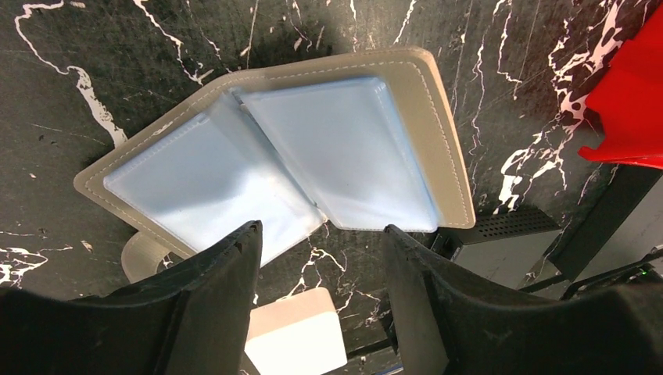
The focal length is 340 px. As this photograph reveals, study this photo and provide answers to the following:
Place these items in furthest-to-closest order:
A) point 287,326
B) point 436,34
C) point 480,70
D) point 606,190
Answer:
point 606,190, point 287,326, point 480,70, point 436,34

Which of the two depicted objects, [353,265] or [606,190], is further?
[606,190]

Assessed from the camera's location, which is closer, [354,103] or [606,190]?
[354,103]

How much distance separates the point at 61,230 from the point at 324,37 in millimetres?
149

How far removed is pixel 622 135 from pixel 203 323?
9.16 inches

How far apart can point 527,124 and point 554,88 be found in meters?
0.025

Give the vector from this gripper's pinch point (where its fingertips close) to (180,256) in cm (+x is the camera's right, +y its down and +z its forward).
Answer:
(-7.7, 1.9, 3.6)

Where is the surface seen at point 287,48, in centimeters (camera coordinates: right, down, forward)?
(-1.5, -5.7, 13.6)

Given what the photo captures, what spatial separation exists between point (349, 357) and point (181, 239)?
0.266 meters

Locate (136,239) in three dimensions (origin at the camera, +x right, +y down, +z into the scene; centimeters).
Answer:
(-9.6, 2.5, 17.0)

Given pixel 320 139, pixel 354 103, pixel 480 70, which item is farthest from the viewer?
pixel 480 70

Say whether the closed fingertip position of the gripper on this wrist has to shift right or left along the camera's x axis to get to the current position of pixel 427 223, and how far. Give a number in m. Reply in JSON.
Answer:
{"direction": "right", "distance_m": 0.051}

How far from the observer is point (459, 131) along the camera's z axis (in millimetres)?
196

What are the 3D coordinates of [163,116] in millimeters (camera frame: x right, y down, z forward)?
(-65, -30, 135)

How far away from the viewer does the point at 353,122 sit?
4.62 inches

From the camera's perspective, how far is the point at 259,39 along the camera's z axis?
0.429 feet

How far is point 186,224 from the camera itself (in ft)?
0.527

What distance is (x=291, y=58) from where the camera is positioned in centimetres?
13.9

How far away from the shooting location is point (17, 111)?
0.120 meters

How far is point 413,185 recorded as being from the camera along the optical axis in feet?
0.461

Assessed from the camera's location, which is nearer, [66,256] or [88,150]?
[88,150]

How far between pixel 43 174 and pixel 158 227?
0.052 metres

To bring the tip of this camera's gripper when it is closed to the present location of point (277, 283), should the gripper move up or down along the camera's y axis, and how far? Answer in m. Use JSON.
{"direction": "down", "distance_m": 0.046}

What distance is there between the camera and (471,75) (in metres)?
0.173

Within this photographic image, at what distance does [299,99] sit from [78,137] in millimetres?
91

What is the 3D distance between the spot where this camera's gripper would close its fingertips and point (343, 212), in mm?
30

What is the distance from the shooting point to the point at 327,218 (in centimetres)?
20.7
